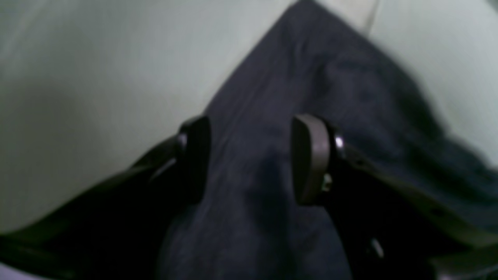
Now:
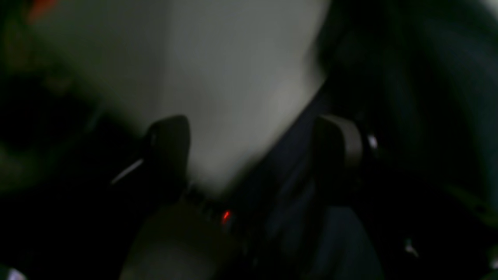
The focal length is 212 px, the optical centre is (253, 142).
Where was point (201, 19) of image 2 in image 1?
out of view
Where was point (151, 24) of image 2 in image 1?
out of view
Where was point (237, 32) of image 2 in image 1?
out of view
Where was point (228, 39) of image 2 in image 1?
out of view
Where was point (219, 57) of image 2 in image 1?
out of view
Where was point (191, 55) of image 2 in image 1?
out of view
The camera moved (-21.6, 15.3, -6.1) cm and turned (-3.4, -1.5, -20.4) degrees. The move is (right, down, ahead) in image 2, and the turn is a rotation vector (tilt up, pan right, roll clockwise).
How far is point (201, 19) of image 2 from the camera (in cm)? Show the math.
Match in image 1: out of view, so can't triangulate
Depth by eye ≈ 16.8 cm
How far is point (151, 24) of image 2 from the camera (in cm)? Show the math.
Match in image 1: out of view, so can't triangulate
Depth by eye ≈ 16.1 cm
